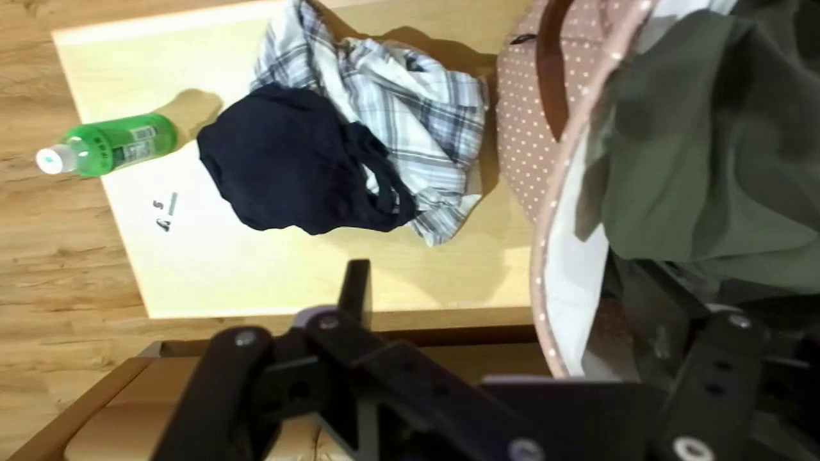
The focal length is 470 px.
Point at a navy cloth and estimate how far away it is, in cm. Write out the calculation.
Position in the image: (282, 160)
Opposite edges: (255, 90), (336, 228)
Size in the image = √((336 − 255)² + (228 − 90)²) = 160 px
True size ≈ 22.2 cm
Distance from the camera = focal length × true size ÷ size in the image = 470 × 22.2 ÷ 160 = 65.2 cm
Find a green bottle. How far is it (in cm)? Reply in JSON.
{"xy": [121, 146], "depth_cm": 61.3}
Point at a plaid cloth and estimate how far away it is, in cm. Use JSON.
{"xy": [416, 115], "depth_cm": 60.8}
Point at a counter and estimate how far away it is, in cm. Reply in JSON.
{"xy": [211, 282], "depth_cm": 81.8}
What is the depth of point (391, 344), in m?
0.099
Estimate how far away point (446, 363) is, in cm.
111.5
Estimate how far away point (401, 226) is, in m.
0.736
